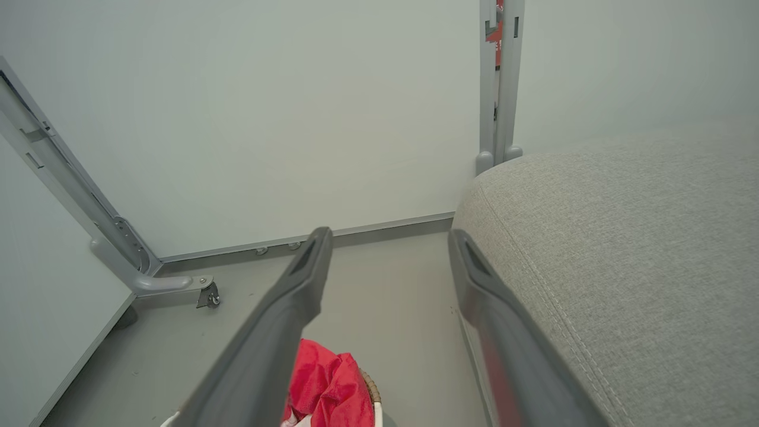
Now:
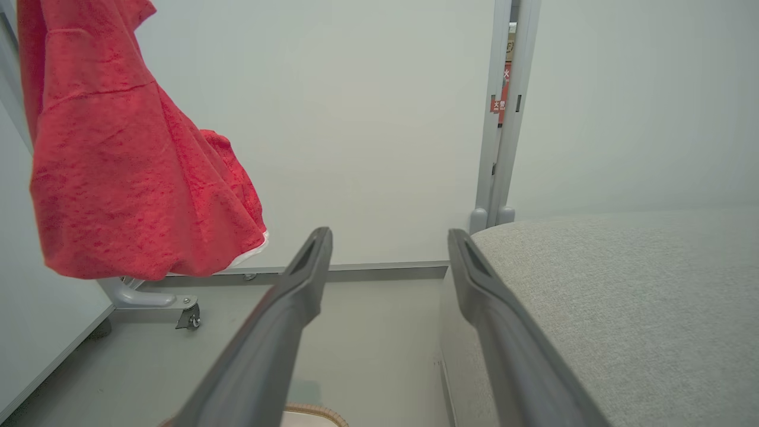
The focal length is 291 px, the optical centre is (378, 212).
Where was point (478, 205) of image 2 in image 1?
[482, 149]
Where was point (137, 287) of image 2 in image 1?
[155, 273]
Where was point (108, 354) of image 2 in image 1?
[137, 340]
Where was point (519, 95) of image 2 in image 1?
[516, 17]
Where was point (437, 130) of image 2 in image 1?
[430, 71]
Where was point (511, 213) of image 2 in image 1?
[518, 152]
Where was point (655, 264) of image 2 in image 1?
[678, 178]
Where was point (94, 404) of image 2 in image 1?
[130, 387]
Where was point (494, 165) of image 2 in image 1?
[496, 108]
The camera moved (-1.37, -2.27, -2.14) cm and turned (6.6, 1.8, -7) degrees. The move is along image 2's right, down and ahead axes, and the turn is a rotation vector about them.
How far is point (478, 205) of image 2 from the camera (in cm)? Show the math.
Same point in image 1: (482, 149)
Lens distortion: small
With the camera's turn undone = (482, 149) rotated by (-6.6, -1.8, 7) degrees = (475, 196)
Shift in y = 196 - 205 = -9 px, too small to triangulate
Depth by eye: about 72.6 cm
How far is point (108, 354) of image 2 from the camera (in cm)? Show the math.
Same point in image 1: (137, 340)
Lens distortion: too large to triangulate
Depth by eye: about 67.7 cm
